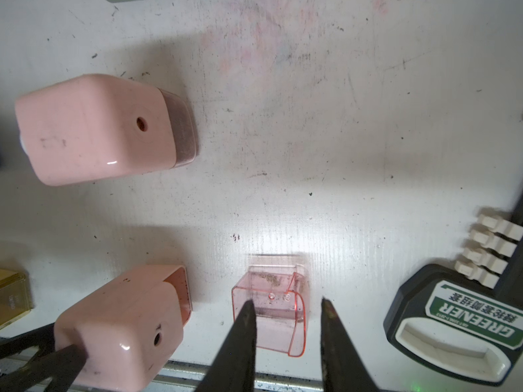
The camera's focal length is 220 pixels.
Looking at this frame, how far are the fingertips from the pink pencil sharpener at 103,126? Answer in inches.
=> 5 in
